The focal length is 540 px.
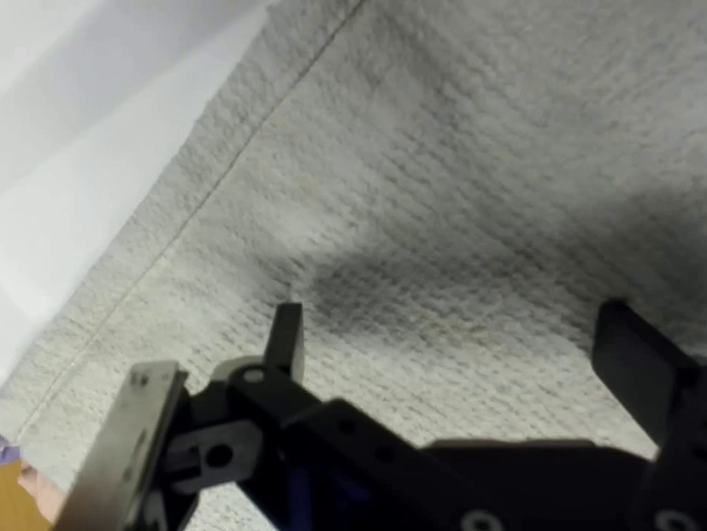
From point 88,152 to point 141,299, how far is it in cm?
4.7

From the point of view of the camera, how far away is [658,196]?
128 millimetres

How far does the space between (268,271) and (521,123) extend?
7.7 cm

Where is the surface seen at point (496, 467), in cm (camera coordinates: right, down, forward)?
(2.4, 3.4, 9.1)

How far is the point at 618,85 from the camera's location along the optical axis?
119 mm

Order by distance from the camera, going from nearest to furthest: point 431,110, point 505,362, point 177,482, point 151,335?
point 177,482
point 431,110
point 505,362
point 151,335

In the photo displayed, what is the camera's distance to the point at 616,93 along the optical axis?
0.394 feet

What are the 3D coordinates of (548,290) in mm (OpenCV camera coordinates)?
(52, 7, 143)

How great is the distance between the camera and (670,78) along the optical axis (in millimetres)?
117

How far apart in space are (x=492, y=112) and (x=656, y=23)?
0.04 meters

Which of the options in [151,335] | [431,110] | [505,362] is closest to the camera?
[431,110]

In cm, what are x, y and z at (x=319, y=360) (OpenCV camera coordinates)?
(-1.0, 2.9, 16.5)

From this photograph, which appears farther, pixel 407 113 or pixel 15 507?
pixel 15 507

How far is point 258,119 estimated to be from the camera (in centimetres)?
13.4

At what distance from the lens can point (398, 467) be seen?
8.2 centimetres

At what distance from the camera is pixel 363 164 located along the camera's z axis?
5.34 inches

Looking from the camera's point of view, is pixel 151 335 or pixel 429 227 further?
pixel 151 335

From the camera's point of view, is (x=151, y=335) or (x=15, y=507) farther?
(x=15, y=507)

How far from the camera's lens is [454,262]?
5.67 inches

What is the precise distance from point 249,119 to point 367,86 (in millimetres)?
31

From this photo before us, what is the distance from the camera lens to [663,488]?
0.07 meters

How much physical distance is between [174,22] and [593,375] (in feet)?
0.47

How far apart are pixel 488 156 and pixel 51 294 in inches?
5.60
